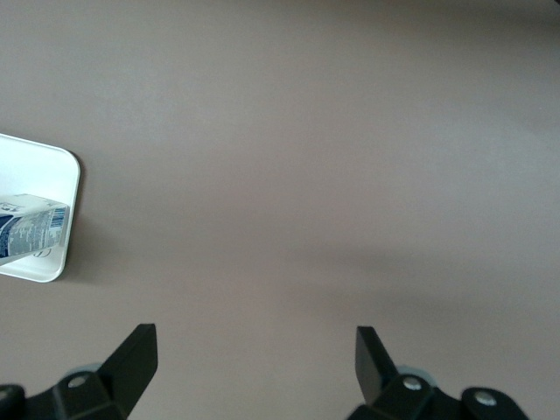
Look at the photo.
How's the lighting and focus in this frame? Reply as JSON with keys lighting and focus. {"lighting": "dim and uneven", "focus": "slightly soft"}
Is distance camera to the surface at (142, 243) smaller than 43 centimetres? No
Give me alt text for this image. Black gripper fingers over a plain grey-beige surface, with a white tray holding a printed package cut off at the left edge.
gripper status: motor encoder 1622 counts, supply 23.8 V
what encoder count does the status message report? The motor encoder reads 1622 counts.
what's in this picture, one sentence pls A mostly empty greyish surface with a white tray and a clear-looking package with blue and white print at the left, and two dark gripper fingers along the bottom.
